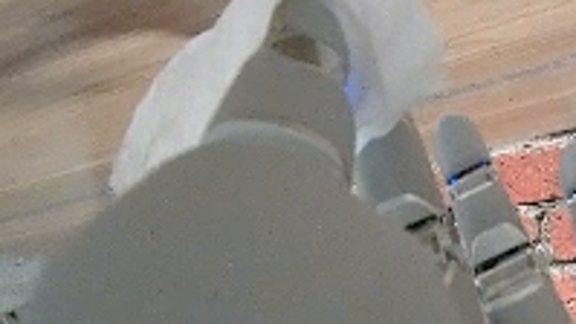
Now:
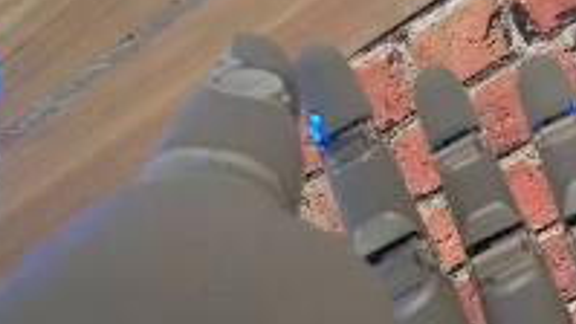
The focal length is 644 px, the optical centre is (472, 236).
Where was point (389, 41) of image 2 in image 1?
[572, 136]
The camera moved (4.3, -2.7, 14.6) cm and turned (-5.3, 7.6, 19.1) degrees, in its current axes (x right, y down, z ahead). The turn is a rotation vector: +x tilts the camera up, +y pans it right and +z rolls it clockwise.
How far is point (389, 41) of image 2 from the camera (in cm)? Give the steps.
Same point in image 1: (572, 136)
Lens distortion: small, but non-square pixels can throw off triangulation
Depth by eye ≈ 57.5 cm
